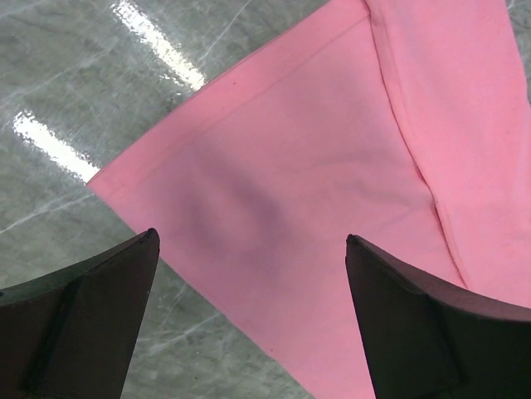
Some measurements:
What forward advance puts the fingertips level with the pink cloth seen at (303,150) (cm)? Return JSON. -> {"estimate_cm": 10.3}
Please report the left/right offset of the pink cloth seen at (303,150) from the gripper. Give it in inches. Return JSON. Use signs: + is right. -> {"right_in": 1.3}
